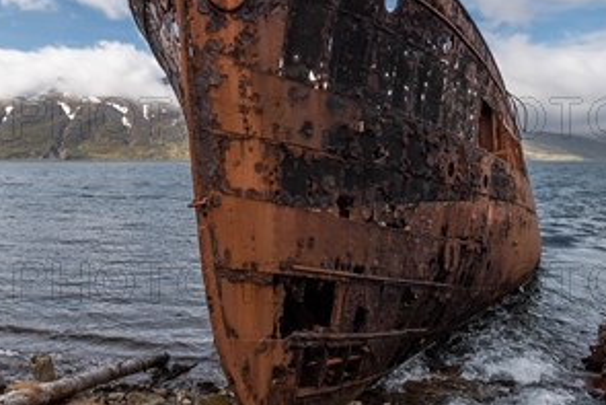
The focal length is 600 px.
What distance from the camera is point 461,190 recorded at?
31.1 feet

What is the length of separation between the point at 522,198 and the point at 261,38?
32.4 feet

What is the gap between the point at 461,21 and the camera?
31.2 ft

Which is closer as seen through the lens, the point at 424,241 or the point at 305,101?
the point at 305,101

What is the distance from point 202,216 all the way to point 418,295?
3.44 metres

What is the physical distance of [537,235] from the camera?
17570mm

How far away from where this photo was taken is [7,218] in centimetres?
3532

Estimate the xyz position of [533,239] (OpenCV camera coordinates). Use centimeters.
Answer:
(574, 90, 1650)

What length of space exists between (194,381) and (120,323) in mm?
4123

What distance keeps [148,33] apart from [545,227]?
33.0 m

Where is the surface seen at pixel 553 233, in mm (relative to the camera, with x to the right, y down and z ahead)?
(13014, 1532, 34444)

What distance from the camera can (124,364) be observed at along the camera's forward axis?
370 inches

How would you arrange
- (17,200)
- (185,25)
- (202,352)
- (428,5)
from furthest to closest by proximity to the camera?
(17,200) > (202,352) > (428,5) > (185,25)

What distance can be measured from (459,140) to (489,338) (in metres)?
5.28

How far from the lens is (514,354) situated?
1209 centimetres

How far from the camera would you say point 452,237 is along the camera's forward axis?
930 centimetres

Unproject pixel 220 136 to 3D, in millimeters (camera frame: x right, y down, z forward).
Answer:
(-908, -722, 6469)

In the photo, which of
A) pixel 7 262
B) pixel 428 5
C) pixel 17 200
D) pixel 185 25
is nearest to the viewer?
pixel 185 25

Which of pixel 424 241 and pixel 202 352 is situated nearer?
pixel 424 241

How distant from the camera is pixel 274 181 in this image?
6544mm

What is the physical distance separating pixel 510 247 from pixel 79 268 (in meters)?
13.6

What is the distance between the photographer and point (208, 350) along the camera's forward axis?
11828mm

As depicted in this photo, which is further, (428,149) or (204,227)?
(428,149)
